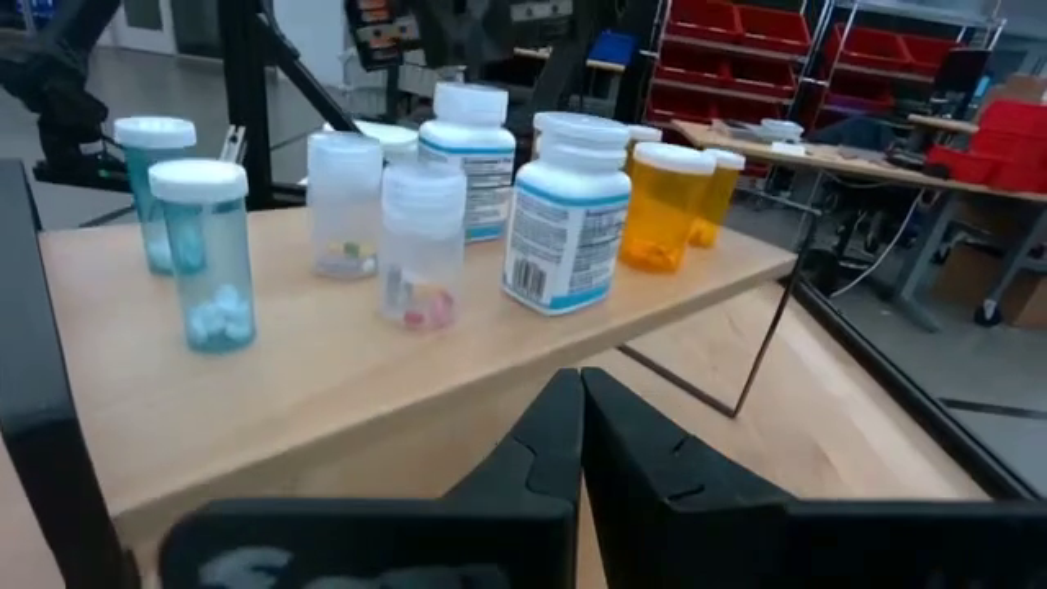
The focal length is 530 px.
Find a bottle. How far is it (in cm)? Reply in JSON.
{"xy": [573, 185], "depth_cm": 21.3}
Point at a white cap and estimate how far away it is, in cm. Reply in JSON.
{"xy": [187, 180], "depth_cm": 15.5}
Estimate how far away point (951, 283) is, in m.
3.242
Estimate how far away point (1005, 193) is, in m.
2.393
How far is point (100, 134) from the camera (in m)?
0.682
